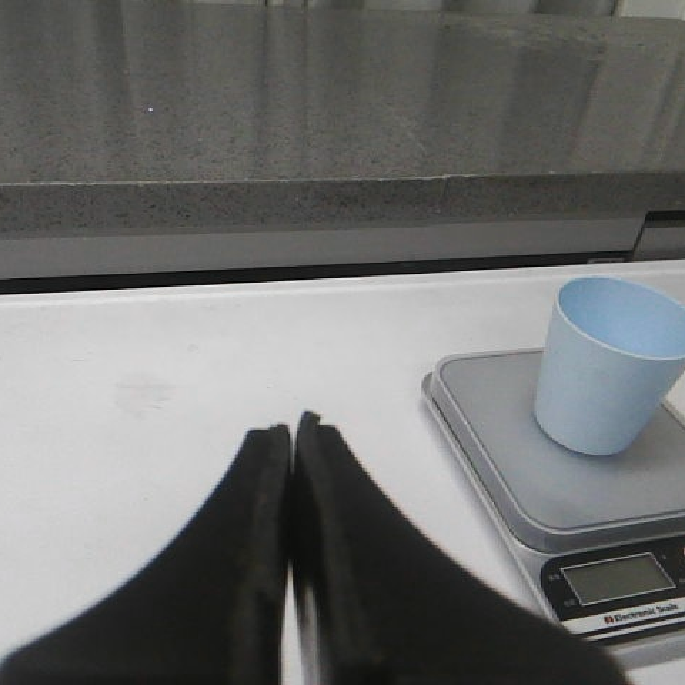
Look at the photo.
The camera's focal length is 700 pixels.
Q1. Which way does the scale at (627, 541) need to move, left or right, to be horizontally centred in the photo?
A1. left

Q2. Which direction on screen, down or up, brings the scale at (627, 541) to the cup?
A2. up

